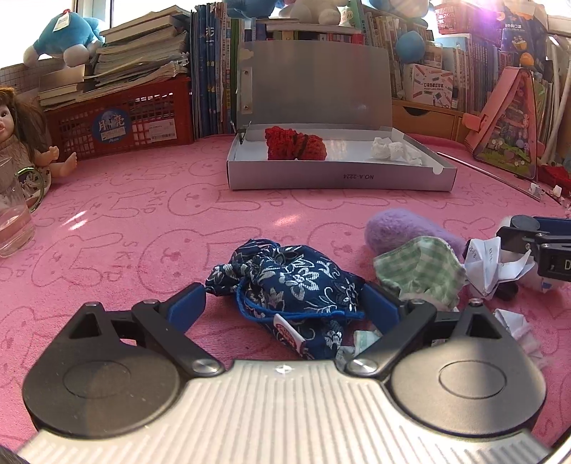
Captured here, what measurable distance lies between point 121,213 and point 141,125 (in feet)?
1.007

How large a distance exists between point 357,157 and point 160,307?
0.387m

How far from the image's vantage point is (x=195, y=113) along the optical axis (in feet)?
1.609

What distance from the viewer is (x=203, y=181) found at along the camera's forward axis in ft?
1.082

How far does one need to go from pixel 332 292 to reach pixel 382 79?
1.686ft

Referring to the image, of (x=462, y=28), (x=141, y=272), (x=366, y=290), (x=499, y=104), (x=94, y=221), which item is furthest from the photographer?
(x=462, y=28)

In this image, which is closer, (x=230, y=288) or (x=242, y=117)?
(x=230, y=288)

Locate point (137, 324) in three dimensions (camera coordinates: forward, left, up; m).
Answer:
(0.079, 0.052, -0.035)

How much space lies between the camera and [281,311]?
0.125m

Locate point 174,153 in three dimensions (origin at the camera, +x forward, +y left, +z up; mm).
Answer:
(452, 204, 131)

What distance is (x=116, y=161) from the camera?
44.0 cm

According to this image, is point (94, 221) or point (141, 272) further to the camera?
point (94, 221)

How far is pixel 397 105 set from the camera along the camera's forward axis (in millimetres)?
523

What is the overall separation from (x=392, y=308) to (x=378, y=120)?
48.7cm

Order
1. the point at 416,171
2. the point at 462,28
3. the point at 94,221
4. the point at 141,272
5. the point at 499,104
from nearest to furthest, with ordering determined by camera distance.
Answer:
the point at 141,272 → the point at 94,221 → the point at 416,171 → the point at 499,104 → the point at 462,28

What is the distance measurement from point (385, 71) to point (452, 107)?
0.214 meters

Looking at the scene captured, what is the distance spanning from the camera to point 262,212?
0.862 ft

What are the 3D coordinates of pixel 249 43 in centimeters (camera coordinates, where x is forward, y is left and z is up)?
(44.7, 7.2, 36.7)

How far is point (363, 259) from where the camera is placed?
203mm

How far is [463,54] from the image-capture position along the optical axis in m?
0.457

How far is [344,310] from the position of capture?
125 millimetres

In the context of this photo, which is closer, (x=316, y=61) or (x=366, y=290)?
(x=366, y=290)

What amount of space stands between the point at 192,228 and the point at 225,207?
4.8 centimetres
